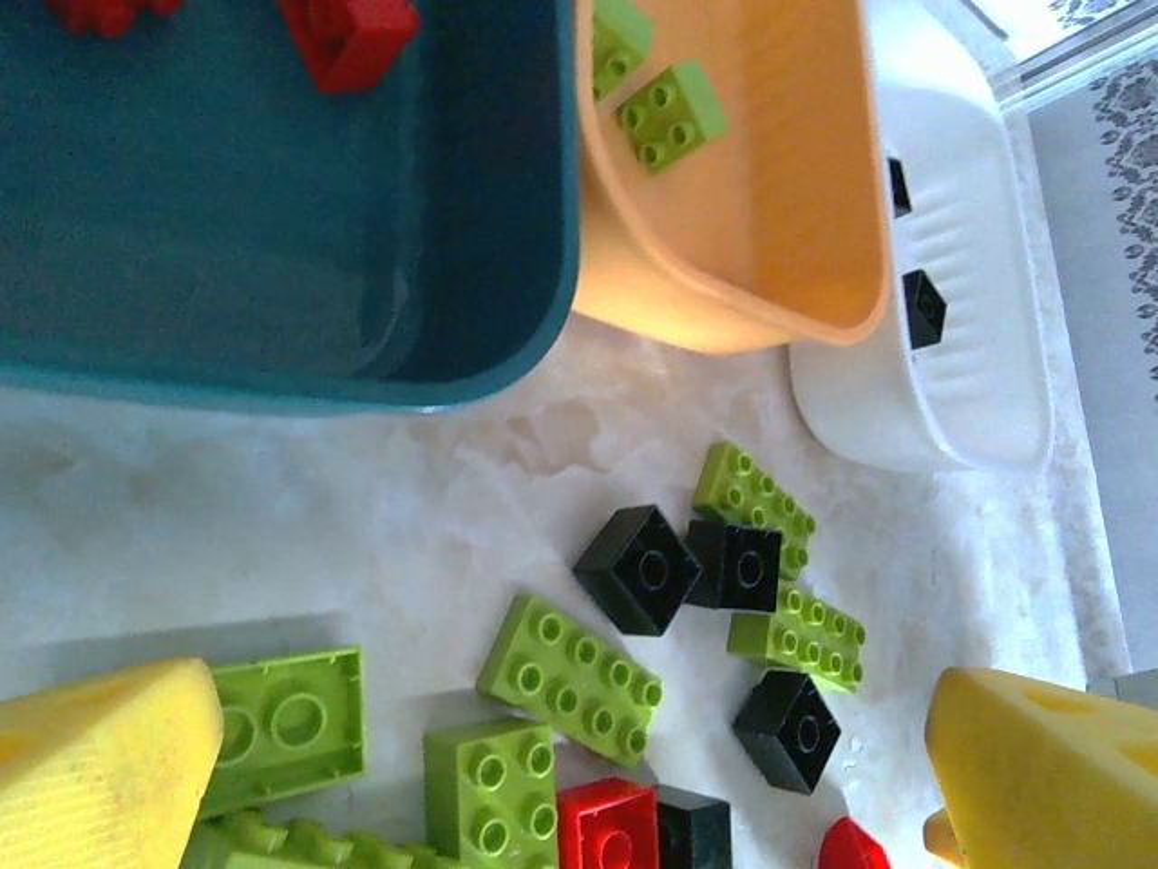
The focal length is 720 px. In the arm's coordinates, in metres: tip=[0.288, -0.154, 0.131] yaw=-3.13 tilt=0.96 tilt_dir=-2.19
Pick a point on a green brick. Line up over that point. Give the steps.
Green brick: at (570, 676)
Spot straight below the gripper: (291, 670)
Offset right in the picture ≈ 0.088 m
Offset up in the picture ≈ -0.003 m
Picture right, in the arm's axes = (cos(yaw), sin(yaw)) = (cos(-3.13), sin(-3.13)) = (-1.000, -0.012)
Picture up, in the arm's axes = (-sin(yaw), cos(yaw)) = (0.012, -1.000)
Move = offset right × picture right + offset up × picture up = 0.088 × (-1.000, -0.012) + (-0.003) × (0.012, -1.000) = (-0.088, 0.002) m
New position = tip + move = (0.288, -0.154) + (-0.088, 0.002) = (0.200, -0.152) m
Length of the move = √((-0.088)² + 0.002²) = 0.088 m
Already lined up (within 0.02 m)? 0.088 ≥ 0.02, so no
